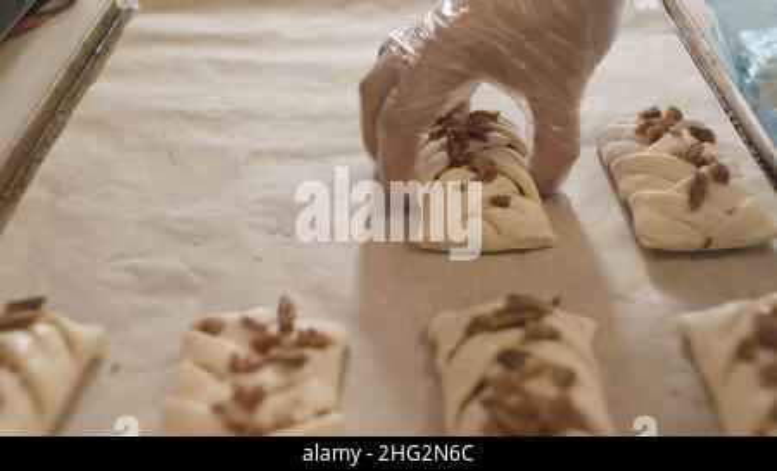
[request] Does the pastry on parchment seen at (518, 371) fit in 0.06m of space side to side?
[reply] No.
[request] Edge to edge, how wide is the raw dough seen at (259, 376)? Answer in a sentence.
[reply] Width-wise, the raw dough seen at (259, 376) comes in at 0.078m.
